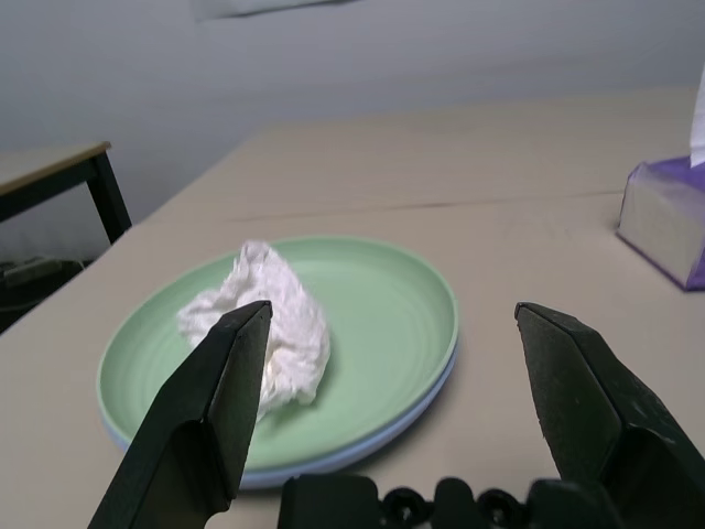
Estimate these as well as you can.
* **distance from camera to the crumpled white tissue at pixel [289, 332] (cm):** 20.4
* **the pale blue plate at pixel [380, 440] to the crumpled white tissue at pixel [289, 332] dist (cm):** 6.5
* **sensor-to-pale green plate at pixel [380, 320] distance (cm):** 25.4
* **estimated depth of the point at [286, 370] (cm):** 19.4
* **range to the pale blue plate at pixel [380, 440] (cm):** 17.3
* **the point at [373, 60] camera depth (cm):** 125.6
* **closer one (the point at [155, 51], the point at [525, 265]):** point at [525, 265]
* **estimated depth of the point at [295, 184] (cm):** 57.4
